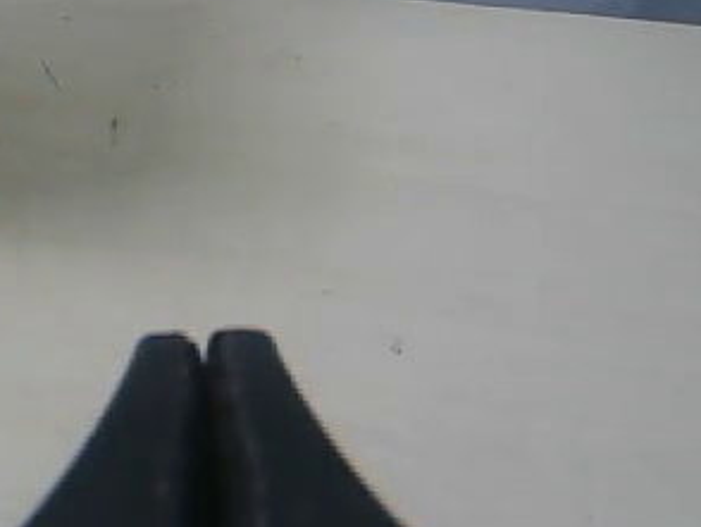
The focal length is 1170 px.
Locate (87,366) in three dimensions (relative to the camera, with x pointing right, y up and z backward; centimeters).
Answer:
(-9.0, -3.5, -40.4)

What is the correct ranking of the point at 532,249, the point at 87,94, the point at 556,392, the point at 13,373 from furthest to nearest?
the point at 87,94 > the point at 532,249 > the point at 556,392 > the point at 13,373

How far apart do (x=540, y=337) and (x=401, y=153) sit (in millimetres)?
130

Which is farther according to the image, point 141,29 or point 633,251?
point 141,29

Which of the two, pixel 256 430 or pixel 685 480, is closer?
pixel 256 430

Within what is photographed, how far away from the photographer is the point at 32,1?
24.77 inches

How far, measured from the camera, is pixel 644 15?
0.80m

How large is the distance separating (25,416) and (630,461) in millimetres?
196

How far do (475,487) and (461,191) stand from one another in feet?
0.56

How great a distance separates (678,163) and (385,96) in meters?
0.14

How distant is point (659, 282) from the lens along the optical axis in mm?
490

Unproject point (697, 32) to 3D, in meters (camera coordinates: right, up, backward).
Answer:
(0.198, 0.134, -0.695)

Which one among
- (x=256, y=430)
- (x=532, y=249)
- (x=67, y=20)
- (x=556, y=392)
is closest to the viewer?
(x=256, y=430)

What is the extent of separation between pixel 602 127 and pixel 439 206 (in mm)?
121

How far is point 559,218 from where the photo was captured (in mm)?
518

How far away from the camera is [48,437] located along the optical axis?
37.6 centimetres

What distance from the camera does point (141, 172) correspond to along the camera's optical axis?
506 millimetres

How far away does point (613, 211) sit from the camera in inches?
20.81

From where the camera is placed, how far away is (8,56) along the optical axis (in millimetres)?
576

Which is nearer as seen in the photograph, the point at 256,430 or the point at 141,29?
the point at 256,430

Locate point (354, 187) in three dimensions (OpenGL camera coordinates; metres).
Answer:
(0.002, 0.033, -0.517)

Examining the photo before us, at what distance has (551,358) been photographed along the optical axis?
442 millimetres

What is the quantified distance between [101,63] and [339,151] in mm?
137
